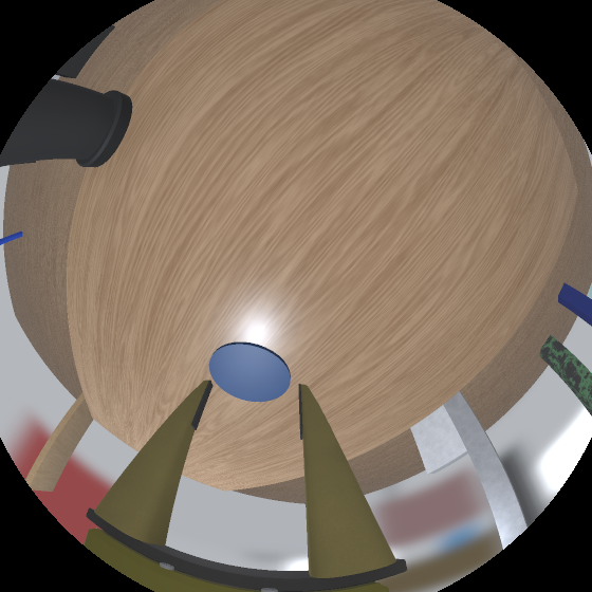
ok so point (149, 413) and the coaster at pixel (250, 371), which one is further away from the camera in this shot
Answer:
point (149, 413)
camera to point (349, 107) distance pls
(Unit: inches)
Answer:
4.2 inches
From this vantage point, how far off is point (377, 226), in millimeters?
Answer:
146 millimeters
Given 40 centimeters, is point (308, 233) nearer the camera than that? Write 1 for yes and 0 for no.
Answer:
1
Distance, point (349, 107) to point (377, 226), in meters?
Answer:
0.103 meters
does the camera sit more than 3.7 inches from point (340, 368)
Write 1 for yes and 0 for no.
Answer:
1
